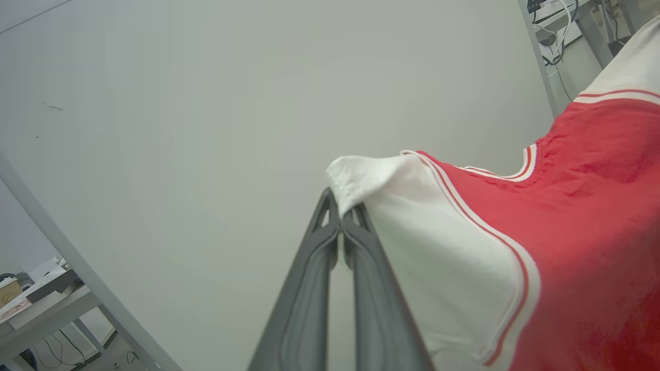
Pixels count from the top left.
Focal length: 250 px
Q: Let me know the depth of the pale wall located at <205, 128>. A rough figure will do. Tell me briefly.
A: 477 mm, roughly.
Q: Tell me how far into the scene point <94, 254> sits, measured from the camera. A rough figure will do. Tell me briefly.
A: About 455 mm.
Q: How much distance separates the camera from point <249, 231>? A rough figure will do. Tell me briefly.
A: Looks like 520 mm.
